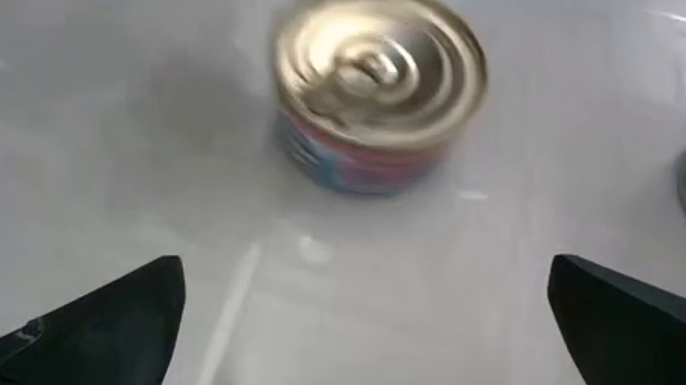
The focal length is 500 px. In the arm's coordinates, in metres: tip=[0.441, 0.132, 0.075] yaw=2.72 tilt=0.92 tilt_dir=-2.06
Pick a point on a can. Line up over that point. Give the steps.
Can: at (381, 64)
Spot straight below the gripper: (344, 375)
Gap right in the image ≈ 0.010 m
Gap up in the image ≈ 0.109 m
Image right, in the arm's axes = (cos(yaw), sin(yaw)) = (cos(2.72), sin(2.72)) = (-0.912, 0.409)
Image up, in the arm's axes = (-sin(yaw), cos(yaw)) = (-0.409, -0.912)
Move = gap right · image right + gap up · image up = 0.010 · (-0.912, 0.409) + 0.109 · (-0.409, -0.912) = (-0.054, -0.095) m
Goal = tip + move = (0.441, 0.132) + (-0.054, -0.095) = (0.387, 0.037) m
Distance to move = √((-0.054)² + (-0.095)²) = 0.109 m
Lined up already (within 0.02 m)? 0.109 ≥ 0.02, so no
